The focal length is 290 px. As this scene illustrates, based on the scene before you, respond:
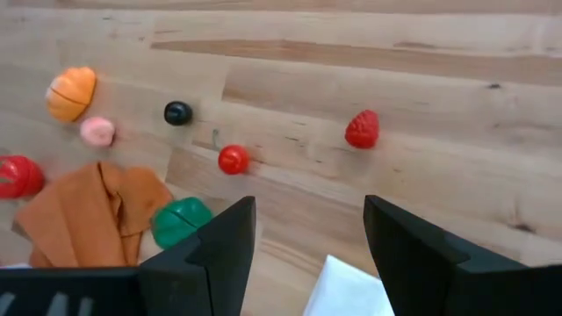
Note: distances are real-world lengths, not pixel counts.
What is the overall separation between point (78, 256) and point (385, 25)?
373mm

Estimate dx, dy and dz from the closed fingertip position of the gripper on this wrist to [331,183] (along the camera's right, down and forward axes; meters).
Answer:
(0.024, 0.001, 0.111)

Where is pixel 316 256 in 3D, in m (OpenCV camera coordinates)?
(0.023, 0.076, 0.219)

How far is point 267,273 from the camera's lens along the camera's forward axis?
0.233 metres

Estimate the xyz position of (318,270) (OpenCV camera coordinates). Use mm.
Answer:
(24, 86, 217)

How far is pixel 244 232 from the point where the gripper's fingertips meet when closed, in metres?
0.033

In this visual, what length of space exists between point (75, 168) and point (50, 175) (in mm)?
51

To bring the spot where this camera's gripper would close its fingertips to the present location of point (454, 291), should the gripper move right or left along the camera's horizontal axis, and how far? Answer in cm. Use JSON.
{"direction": "right", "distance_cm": 2.4}

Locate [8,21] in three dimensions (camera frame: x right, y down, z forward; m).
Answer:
(-0.433, -0.213, 0.440)

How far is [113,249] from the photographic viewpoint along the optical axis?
0.923 feet

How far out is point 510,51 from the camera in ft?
0.604

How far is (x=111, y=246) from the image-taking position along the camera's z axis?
0.284m

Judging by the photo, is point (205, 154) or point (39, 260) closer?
point (205, 154)

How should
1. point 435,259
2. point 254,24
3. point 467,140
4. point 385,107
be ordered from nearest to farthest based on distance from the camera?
point 435,259 → point 467,140 → point 385,107 → point 254,24

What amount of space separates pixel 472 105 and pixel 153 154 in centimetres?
28.6

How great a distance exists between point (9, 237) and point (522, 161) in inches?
22.50

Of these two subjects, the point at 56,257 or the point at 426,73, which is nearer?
the point at 426,73

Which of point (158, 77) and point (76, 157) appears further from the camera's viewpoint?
point (76, 157)

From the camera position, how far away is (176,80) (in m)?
0.293

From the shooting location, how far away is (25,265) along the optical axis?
1.132ft

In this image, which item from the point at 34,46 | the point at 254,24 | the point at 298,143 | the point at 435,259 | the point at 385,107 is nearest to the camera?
the point at 435,259

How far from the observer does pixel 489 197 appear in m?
0.180

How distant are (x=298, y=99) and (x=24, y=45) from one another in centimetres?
45.0

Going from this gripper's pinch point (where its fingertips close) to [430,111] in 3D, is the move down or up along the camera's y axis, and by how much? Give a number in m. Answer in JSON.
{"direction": "up", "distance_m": 0.051}

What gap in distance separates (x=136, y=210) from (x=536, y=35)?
1.148ft

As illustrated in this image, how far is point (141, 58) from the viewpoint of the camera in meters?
0.317

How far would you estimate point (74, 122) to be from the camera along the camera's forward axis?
0.352 metres
